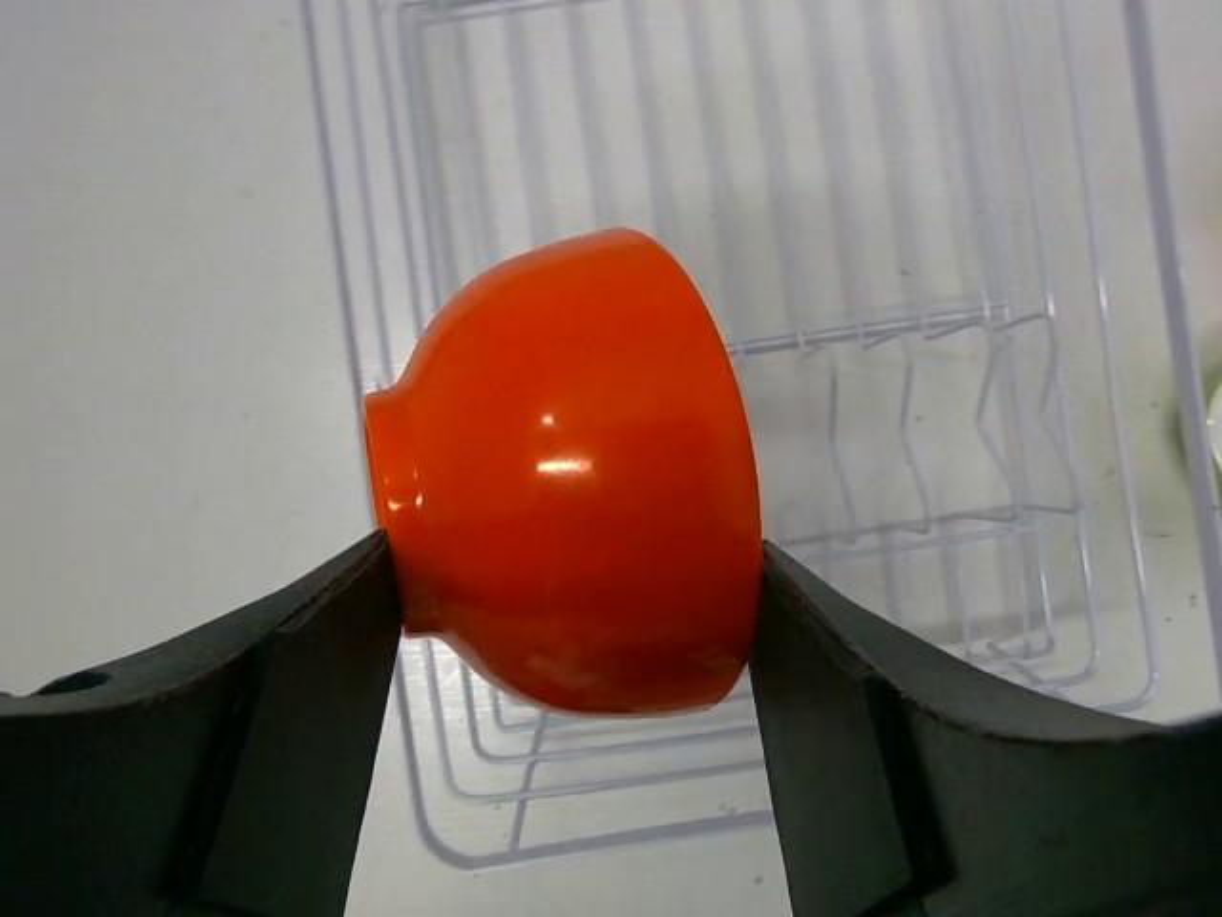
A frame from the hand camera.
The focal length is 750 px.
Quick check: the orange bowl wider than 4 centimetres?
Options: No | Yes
Yes

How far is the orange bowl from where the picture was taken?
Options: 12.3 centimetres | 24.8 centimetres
12.3 centimetres

